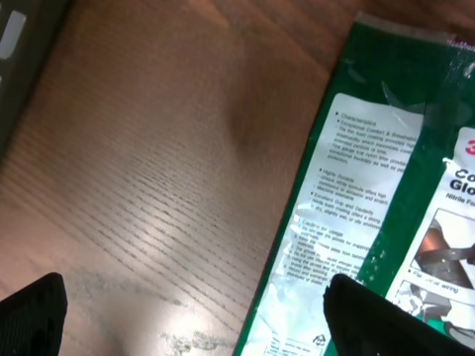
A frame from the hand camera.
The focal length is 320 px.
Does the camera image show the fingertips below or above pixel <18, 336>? above
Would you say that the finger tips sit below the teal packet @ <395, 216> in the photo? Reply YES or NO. YES
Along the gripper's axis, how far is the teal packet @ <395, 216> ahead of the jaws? 0.088 m
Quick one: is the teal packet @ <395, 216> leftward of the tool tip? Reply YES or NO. NO
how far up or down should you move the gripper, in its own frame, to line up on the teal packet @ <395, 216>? down: 0.030 m
